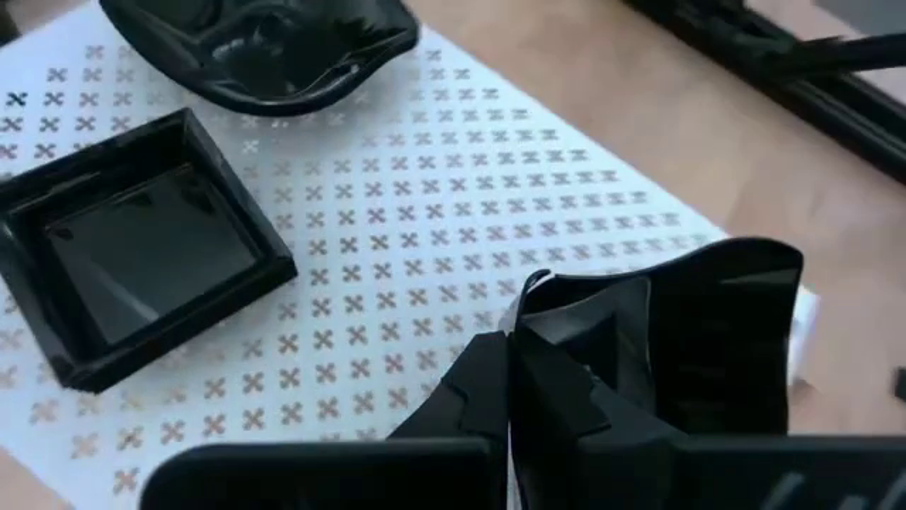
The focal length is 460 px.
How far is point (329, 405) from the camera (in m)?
0.147
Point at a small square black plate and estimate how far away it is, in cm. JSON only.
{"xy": [143, 248], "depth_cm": 13.5}
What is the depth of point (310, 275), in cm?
16.2
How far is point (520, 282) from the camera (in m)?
0.172
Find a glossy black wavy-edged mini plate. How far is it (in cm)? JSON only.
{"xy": [272, 57], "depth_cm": 16.6}
